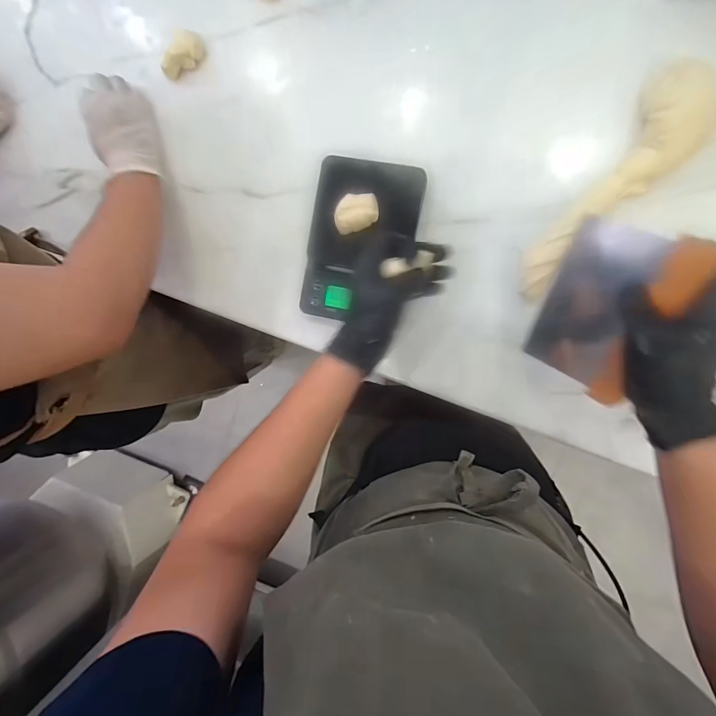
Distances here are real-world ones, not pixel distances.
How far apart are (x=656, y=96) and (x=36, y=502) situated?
168.2 centimetres

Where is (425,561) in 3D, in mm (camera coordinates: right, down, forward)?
(49, 148, 271)

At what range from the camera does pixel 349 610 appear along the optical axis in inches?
8.83

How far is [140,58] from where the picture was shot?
0.523 meters

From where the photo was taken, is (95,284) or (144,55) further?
(144,55)

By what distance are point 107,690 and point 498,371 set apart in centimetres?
43.3

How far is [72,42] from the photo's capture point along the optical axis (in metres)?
0.517

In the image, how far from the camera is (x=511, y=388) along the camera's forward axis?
1.500 feet

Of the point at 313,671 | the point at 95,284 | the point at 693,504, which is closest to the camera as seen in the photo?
the point at 313,671

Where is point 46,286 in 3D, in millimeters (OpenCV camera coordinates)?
(-277, -64, 331)

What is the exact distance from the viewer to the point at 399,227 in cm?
43.9

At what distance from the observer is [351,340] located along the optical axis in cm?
37.4

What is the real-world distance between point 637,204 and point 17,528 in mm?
1615

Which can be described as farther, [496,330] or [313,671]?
[496,330]

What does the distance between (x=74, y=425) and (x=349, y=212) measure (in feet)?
1.512

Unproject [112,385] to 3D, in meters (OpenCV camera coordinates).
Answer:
(-0.323, 0.037, 0.490)

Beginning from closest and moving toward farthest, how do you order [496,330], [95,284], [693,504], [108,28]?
[693,504]
[95,284]
[496,330]
[108,28]

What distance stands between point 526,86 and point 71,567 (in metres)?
1.587

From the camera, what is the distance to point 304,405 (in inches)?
14.06

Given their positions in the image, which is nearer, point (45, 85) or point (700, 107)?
point (700, 107)

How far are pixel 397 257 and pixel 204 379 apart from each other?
43.8 cm

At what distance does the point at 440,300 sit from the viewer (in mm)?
459

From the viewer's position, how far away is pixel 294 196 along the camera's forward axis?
0.494 m
